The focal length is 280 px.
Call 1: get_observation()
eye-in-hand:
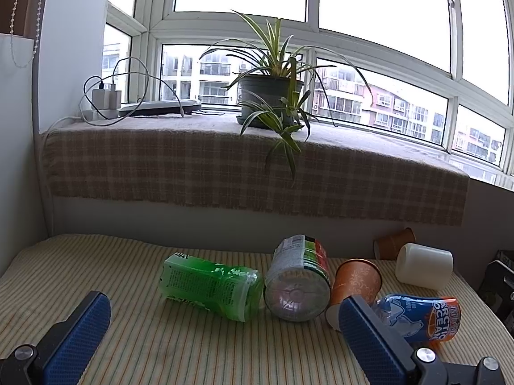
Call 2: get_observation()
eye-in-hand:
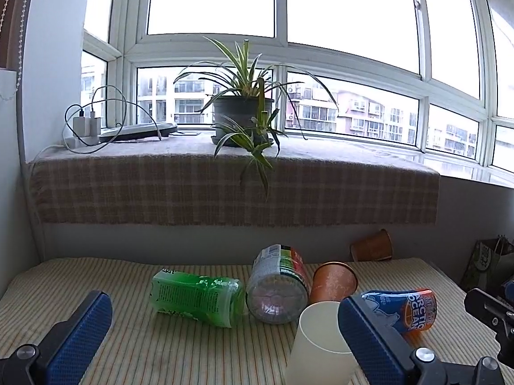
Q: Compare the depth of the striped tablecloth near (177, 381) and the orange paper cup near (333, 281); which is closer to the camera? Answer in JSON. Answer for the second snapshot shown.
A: {"estimate": "striped tablecloth"}
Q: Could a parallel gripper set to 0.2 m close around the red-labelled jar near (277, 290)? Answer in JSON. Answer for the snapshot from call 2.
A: {"estimate": true}
